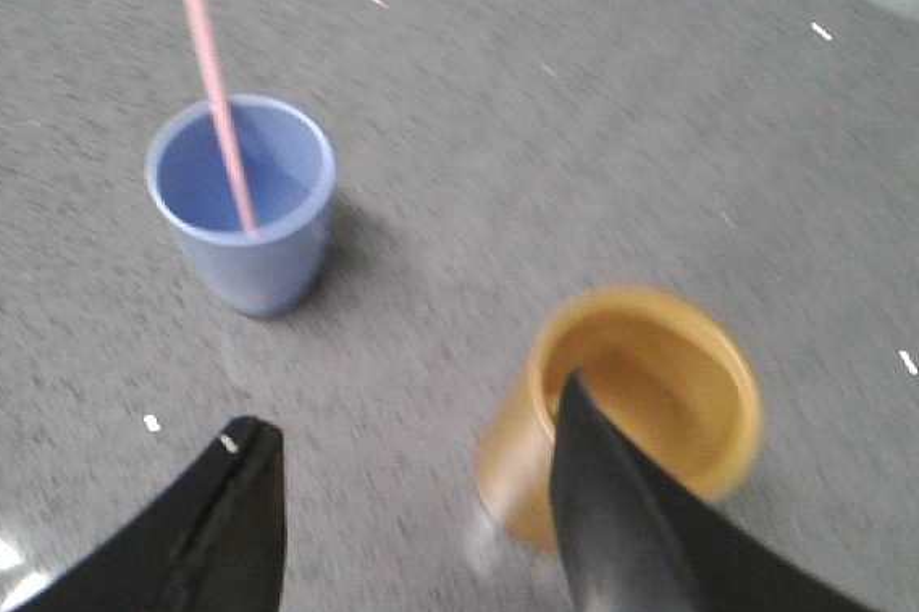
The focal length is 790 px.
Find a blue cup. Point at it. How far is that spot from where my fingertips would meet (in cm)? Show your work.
Where the fingertips would meet: pixel (417, 469), depth ≈ 11.7 cm
Blue cup: pixel (264, 270), depth ≈ 36.1 cm
Forward = object depth - fingertip depth = 36.1 - 11.7 = 24.4 cm
Right of the fingertips ≈ -6.3 cm
Down from the fingertips ≈ -2.3 cm
Total distance = sqrt(forward^2 + right^2 + down^2) = sqrt(24.4^2 + (-6.3)^2 + (-2.3)^2) = 25.3 cm
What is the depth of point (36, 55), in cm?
50.7
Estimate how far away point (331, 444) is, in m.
0.396
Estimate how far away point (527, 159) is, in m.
0.491
